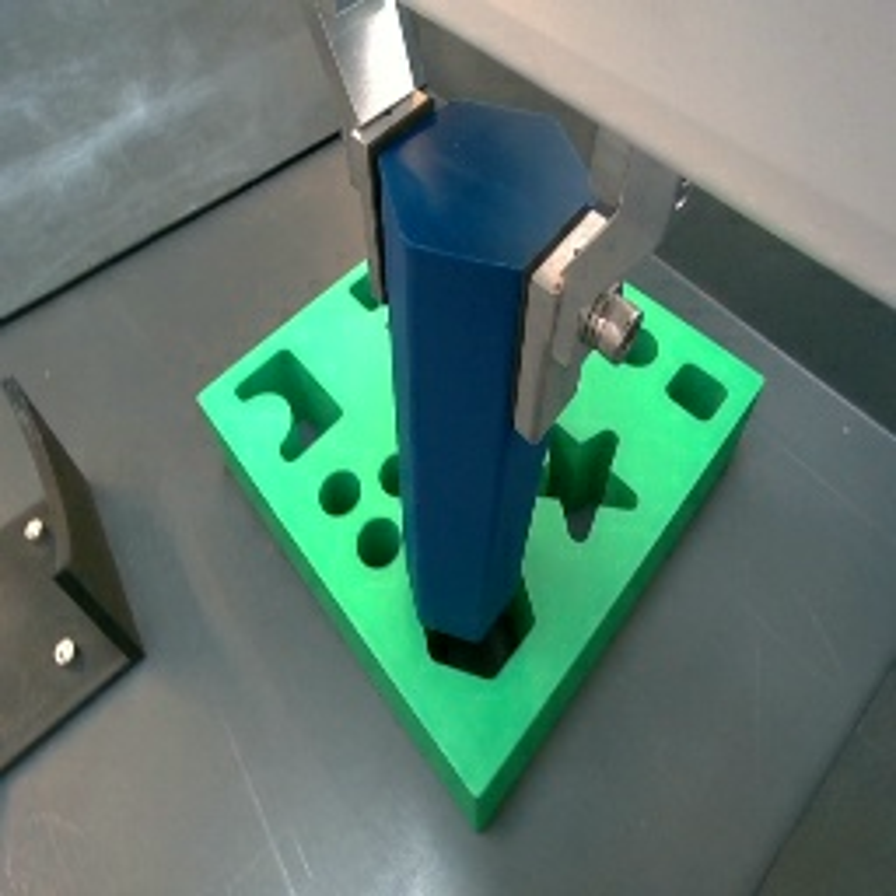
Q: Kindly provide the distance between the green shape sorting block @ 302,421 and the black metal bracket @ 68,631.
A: Roughly 6 in
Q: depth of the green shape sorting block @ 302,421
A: Roughly 14 in
